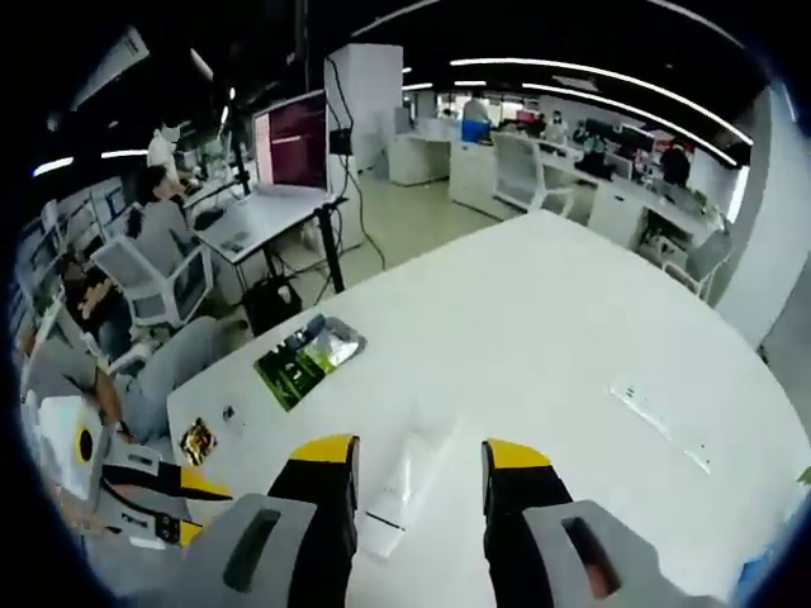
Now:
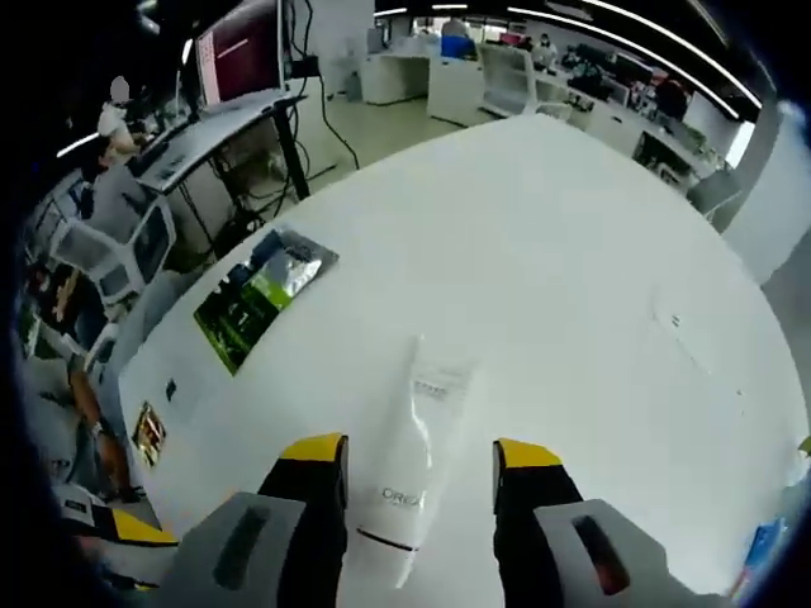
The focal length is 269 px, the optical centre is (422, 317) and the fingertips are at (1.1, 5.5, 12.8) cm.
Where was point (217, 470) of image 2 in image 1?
[262, 475]
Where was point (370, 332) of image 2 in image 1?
[390, 395]
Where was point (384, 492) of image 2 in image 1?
[385, 487]
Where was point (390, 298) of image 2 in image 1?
[405, 374]
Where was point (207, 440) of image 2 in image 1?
[257, 454]
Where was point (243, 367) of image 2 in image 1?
[295, 409]
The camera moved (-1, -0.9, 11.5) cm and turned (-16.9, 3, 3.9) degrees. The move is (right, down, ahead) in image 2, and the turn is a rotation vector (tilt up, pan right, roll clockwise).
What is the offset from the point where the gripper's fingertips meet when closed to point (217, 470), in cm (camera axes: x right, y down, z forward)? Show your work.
Match in image 1: (262, 475)
Lens distortion: significant, but it mostly cancels in the depth
Without the rotation = (262, 475) rotated by (16.9, -3, -3.9) degrees = (271, 394)
Disparity in y = 394 - 470 = -76 px
Pixels from centre = 394 - 317 = 77 px
Depth = (focal length · move down - pixels from centre · move ahead) / disparity = (269 · (-0.9) - 77 · 11.5) / (-76) = (-242.1 - 885.5) / (-76) = -1127.6 / (-76) = 14.8 cm
Right of the camera ≈ -17.3 cm
Down from the camera ≈ 12.9 cm
From the fingertips = (right, down, depth) - fingertips = (-17.3, 12.9, 14.8) - (1.1, 5.5, 12.8) = (-18.4, 7.4, 2.0) cm
Is that point where the fingertips would close? no
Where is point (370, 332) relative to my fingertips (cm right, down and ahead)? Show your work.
Match in image 1: (390, 395)
Lens distortion: too large to triangulate
Depth ≈ 21.9 cm
Right of the camera = (x - centre x) · depth / focal length = (370 - 422) · 21.9 / 269 = -4.2 cm
Down from the camera = (y - centre y) · depth / focal length = (332 - 317) · 21.9 / 269 = 1.2 cm
From the fingertips = (right, down, depth) - fingertips = (-4.2, 1.2, 21.9) - (1.1, 5.5, 12.8) = (-5.3, -4.3, 9.1) cm
Is that point where the fingertips would close? no
